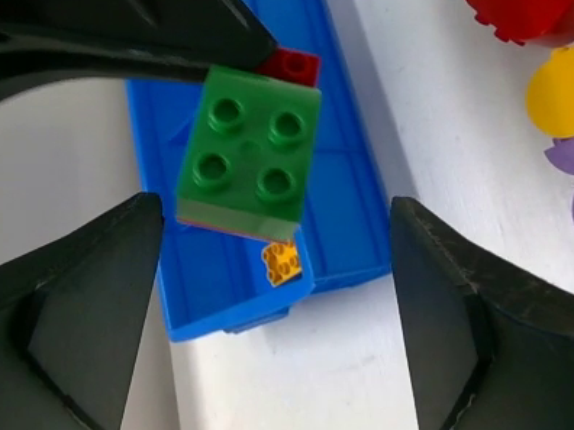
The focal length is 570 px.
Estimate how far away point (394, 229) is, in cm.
14.2
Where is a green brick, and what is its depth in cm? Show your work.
Position in the image: (254, 133)
Opposite edges: (232, 232), (266, 77)
Apparent span = √((266 − 232)² + (232 − 77)²) = 159 px
True span ≈ 4.2 cm
Distance = focal length × true span / apparent span = 570 × 4.2 / 159 = 15.1 cm
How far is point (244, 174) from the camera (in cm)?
14.5
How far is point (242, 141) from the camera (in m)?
0.148
